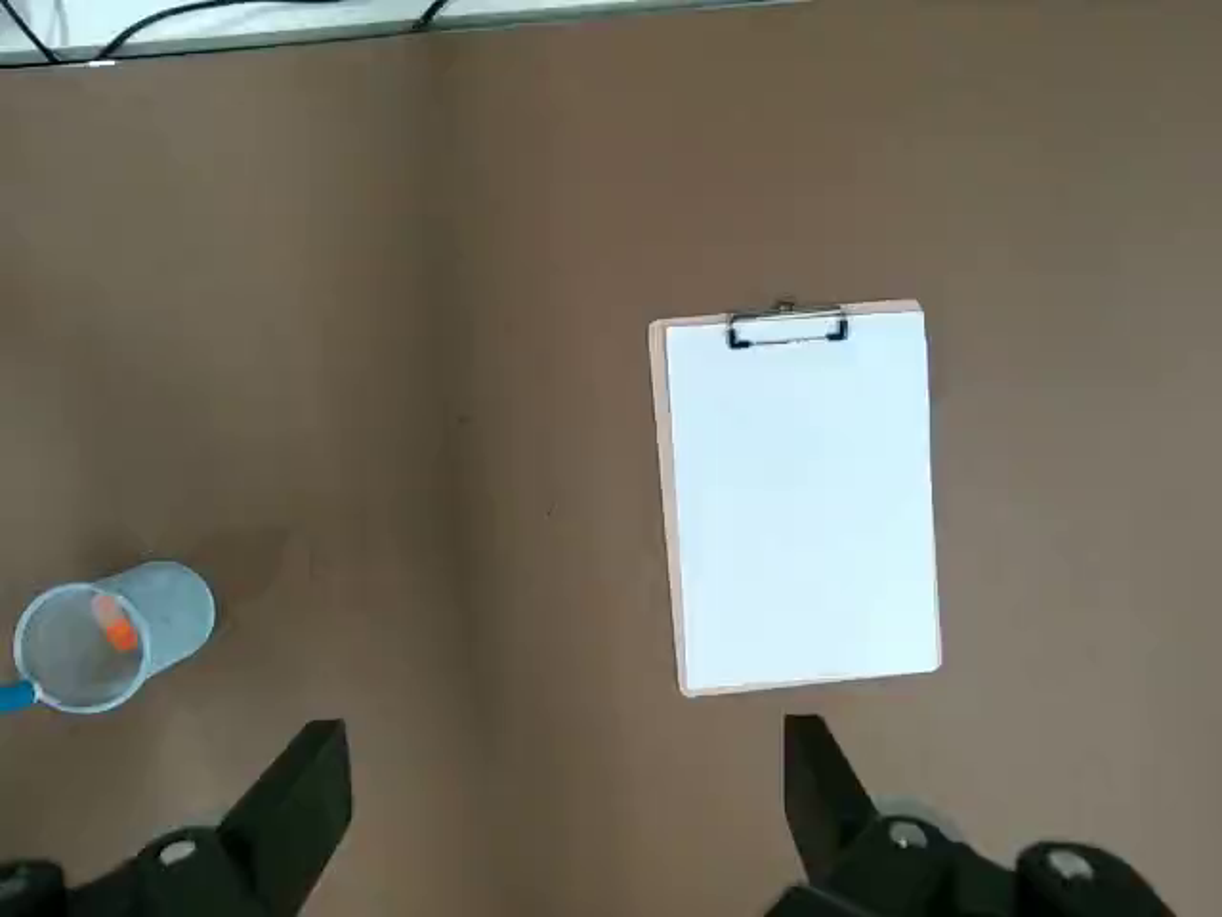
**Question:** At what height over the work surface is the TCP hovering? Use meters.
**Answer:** ~0.444 m

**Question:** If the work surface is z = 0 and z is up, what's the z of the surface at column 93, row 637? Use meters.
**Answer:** ~0.051 m

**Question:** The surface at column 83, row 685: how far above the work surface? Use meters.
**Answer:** ~0.073 m

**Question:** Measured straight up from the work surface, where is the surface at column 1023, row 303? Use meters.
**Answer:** ~0.000 m

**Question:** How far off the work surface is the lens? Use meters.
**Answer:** ~0.597 m

